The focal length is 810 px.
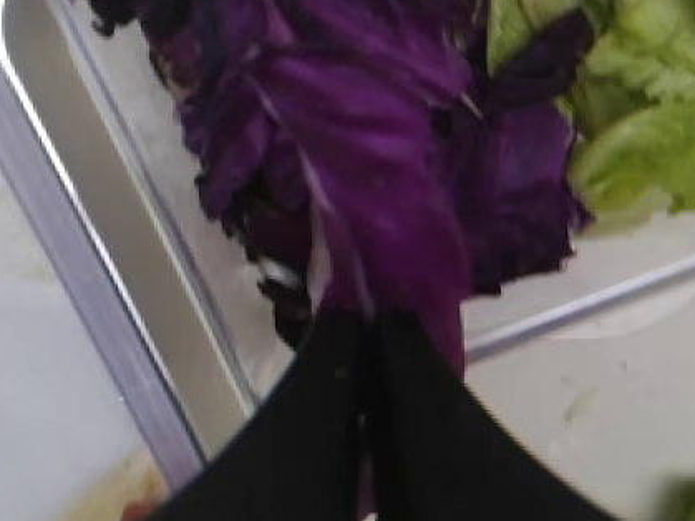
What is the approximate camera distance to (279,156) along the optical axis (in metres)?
0.212

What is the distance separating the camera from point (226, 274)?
245 mm

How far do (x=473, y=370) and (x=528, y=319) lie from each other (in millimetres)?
23

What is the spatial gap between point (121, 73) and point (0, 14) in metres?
0.037

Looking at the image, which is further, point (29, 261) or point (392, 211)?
point (29, 261)

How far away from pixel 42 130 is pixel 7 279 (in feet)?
0.166

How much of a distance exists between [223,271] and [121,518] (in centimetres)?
8.8

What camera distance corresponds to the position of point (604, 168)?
214 mm

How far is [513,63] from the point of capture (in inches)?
8.13

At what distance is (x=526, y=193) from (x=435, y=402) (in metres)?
0.128

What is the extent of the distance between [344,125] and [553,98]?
102 mm

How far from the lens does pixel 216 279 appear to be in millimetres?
245

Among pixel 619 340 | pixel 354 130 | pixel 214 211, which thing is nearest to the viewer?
pixel 354 130

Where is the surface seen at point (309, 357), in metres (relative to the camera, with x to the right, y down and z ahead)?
(-0.005, 0.012, 0.101)

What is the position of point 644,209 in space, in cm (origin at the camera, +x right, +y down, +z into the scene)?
(7.9, -1.4, 21.6)

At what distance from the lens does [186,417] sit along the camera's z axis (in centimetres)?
25.8

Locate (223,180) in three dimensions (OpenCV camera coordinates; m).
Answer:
(-0.032, -0.020, 0.205)

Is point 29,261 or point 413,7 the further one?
point 29,261

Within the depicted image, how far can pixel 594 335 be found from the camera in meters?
0.253

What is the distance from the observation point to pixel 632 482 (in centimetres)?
26.8

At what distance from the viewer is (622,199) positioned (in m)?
0.215

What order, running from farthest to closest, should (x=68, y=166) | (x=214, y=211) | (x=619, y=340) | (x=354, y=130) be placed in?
(x=619, y=340), (x=68, y=166), (x=214, y=211), (x=354, y=130)
